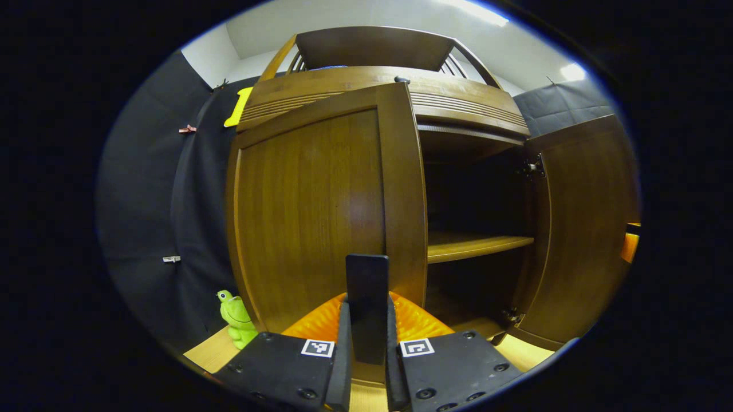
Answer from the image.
depth of the spot at pixel (342, 209)
Roughly is fine.
17 cm.
Depth estimate for the spot at pixel (257, 150), please. Roughly is fine.
22 cm.
Could you tell me how far apart the spot at pixel (269, 279) and the spot at pixel (321, 282) really are? Roughly is fine.
9 cm.
